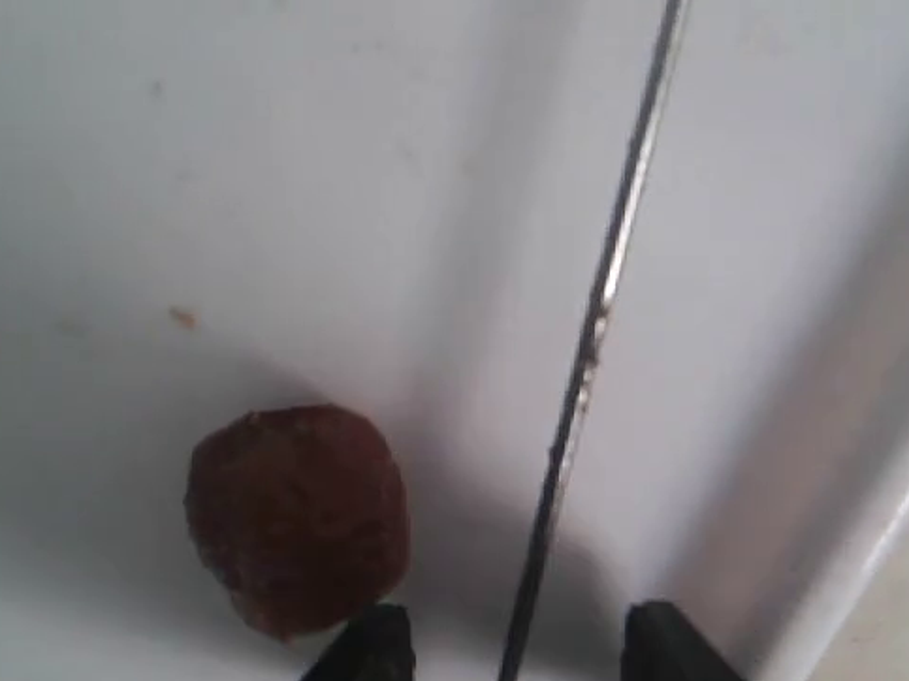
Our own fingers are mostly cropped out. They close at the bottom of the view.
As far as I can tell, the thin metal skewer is 104 mm from the camera.
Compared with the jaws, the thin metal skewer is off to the right.
